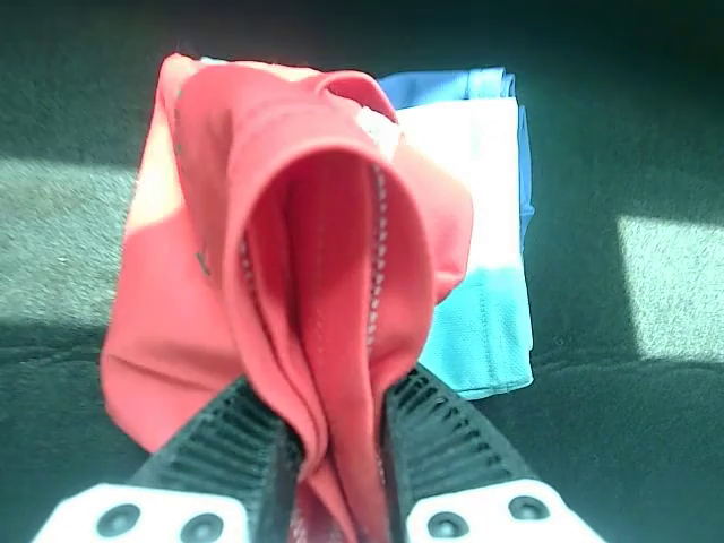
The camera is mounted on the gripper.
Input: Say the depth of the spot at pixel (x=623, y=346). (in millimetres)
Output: Approx. 310 millimetres.
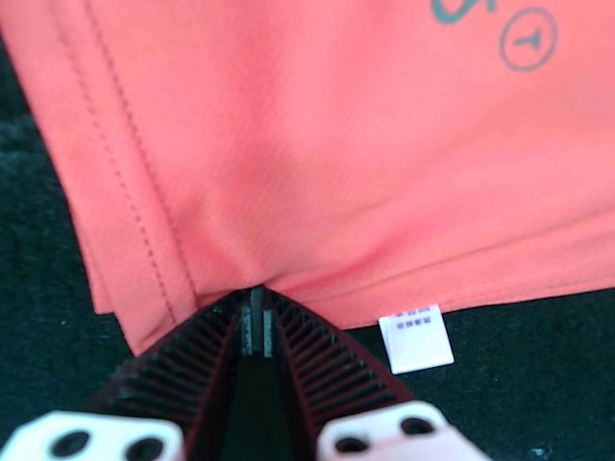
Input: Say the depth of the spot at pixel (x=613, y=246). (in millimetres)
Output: Approx. 133 millimetres.
